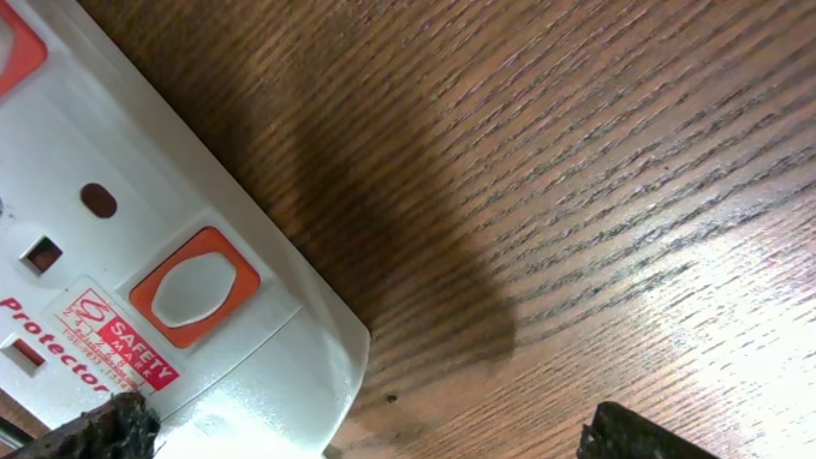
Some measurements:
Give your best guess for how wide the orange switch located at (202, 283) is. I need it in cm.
1.6 centimeters
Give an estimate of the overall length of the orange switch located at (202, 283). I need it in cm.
2.3 centimeters
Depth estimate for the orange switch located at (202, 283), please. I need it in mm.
92 millimeters
